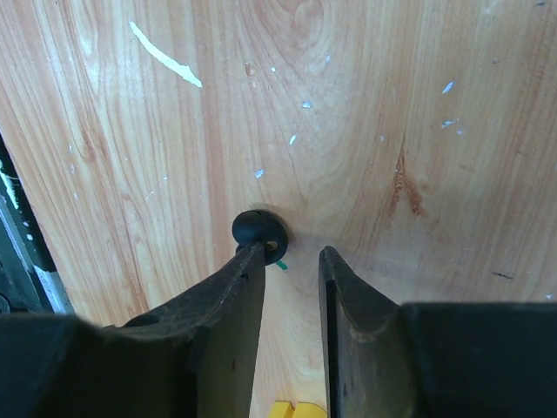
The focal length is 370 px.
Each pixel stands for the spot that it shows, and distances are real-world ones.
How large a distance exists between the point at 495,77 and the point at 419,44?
2.3 centimetres

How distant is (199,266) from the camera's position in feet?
0.624

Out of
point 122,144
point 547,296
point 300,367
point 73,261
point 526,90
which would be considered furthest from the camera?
point 73,261

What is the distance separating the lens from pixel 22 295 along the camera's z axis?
0.926 ft

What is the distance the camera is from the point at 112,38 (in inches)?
5.74

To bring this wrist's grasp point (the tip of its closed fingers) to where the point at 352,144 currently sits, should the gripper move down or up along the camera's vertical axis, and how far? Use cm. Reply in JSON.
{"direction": "up", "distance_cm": 3.9}

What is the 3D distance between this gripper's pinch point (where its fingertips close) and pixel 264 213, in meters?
0.020

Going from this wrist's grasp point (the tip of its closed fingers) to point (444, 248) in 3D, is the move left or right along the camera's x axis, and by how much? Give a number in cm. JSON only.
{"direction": "right", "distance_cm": 5.5}

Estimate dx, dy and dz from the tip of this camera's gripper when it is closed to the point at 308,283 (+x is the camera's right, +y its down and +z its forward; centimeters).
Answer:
(0.8, 1.6, 1.7)

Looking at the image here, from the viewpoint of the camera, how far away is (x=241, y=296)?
3.95 inches

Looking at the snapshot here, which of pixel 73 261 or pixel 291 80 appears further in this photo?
pixel 73 261

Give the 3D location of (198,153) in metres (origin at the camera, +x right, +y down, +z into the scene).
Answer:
(-0.032, -0.023, 0.156)

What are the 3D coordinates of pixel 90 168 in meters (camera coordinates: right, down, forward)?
(-0.091, -0.020, 0.187)

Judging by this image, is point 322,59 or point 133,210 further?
point 133,210

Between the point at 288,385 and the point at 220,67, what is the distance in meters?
0.170

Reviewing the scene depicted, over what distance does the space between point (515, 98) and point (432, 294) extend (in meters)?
0.078

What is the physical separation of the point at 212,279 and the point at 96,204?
118mm

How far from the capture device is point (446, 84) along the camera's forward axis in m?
0.107

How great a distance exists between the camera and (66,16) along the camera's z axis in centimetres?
15.0

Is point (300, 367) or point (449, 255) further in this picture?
point (300, 367)

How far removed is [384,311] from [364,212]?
0.206 ft

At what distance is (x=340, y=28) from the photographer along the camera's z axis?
4.38 inches

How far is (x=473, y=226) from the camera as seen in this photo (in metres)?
0.124

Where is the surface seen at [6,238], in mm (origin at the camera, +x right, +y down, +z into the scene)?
(-174, 19, 252)

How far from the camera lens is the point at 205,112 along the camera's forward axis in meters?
0.145

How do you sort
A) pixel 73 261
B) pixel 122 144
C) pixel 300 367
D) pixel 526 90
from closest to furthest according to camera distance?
pixel 526 90 < pixel 122 144 < pixel 300 367 < pixel 73 261

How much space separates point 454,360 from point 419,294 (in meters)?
0.124
